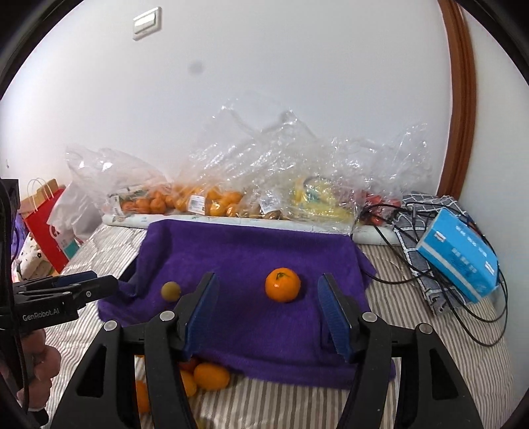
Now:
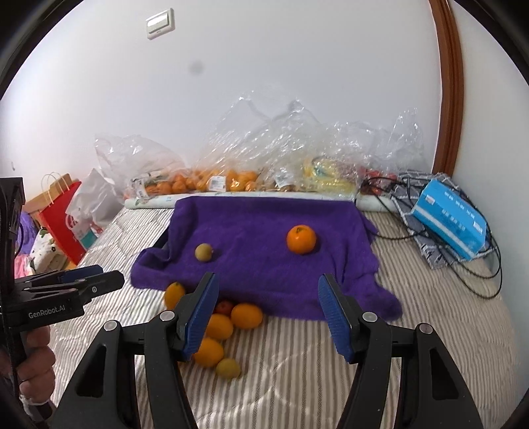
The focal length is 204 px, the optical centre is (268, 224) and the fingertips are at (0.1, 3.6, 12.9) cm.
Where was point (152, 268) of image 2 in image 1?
[117, 304]
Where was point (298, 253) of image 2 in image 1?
[278, 301]
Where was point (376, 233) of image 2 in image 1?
[374, 275]
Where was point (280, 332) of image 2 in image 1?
[250, 395]
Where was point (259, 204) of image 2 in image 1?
[239, 234]
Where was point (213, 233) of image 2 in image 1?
[186, 266]
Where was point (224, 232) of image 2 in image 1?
[198, 265]
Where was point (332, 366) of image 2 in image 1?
out of view
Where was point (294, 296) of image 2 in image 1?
[269, 356]
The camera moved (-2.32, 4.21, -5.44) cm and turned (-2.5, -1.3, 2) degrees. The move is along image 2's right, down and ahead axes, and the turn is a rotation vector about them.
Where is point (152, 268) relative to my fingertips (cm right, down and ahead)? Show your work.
Same point in image 1: (117, 304)
Lens distortion: too large to triangulate
Estimated depth ≈ 28.0 cm
Right of the camera ≈ -18.2 cm
Down from the camera ≈ 6.9 cm
From the fingertips = (right, down, depth) - fingertips = (-18.2, 6.9, 28.0) - (0.1, 3.6, 12.9) = (-18.3, 3.3, 15.1) cm
Between the fingers? no
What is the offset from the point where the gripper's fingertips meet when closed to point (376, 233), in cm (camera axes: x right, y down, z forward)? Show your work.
Same point in image 1: (374, 275)
Lens distortion: too large to triangulate
Estimated depth ≈ 31.5 cm
Right of the camera ≈ 18.5 cm
Down from the camera ≈ 1.5 cm
From the fingertips = (right, down, depth) - fingertips = (18.5, 1.5, 31.5) - (0.1, 3.6, 12.9) = (18.4, -2.1, 18.6) cm
Between the fingers? no
